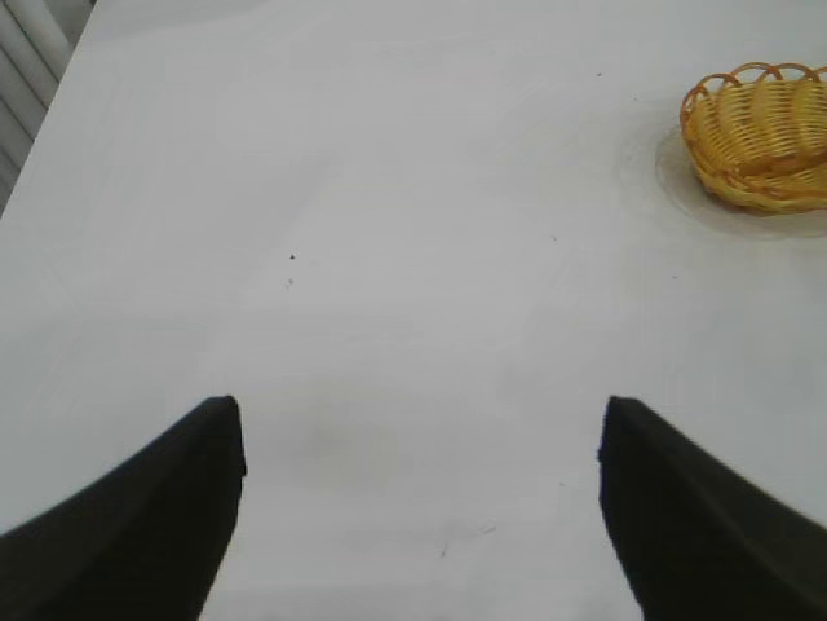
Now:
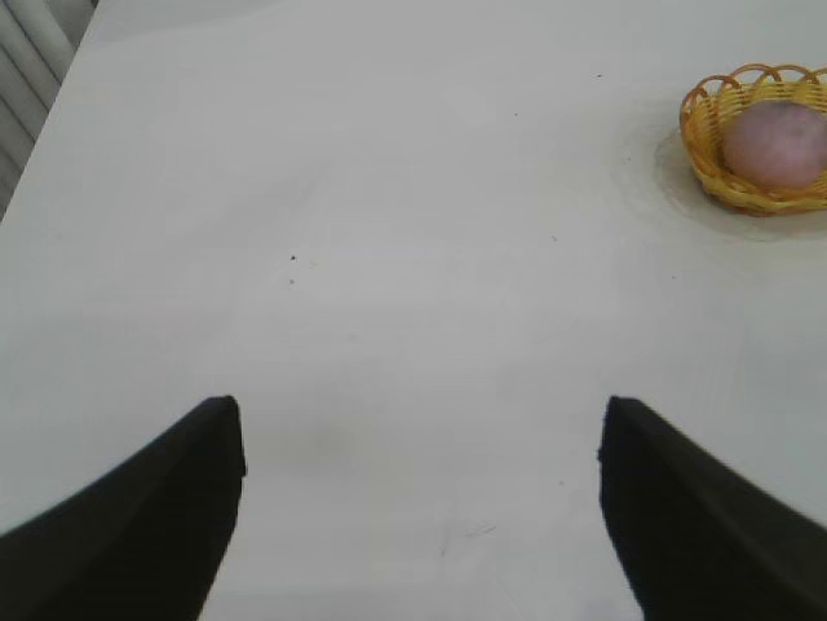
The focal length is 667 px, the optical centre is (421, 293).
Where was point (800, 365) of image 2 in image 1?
[802, 365]
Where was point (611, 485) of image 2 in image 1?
on the gripper
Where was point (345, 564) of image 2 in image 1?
[344, 565]
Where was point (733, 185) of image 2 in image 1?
[734, 184]
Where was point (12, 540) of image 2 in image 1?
on the gripper
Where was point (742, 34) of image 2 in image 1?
[743, 32]
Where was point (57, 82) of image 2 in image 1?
[55, 80]
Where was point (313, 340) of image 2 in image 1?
[312, 340]
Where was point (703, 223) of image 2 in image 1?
[704, 222]
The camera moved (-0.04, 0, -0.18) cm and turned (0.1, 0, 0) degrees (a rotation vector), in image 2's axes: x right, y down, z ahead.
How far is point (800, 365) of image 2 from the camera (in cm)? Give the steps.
Same point in image 1: (802, 365)
Lens distortion: small
With the camera's turn undone = (802, 365) rotated by (-0.1, 0, 0) degrees = (802, 366)
Disparity in x = 802 − 800 = 2 px, too small to triangulate
Depth by eye ≈ 38.0 cm
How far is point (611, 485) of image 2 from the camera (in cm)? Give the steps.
Same point in image 1: it moves with the camera, so can't triangulate
Depth by eye ≈ 11.8 cm
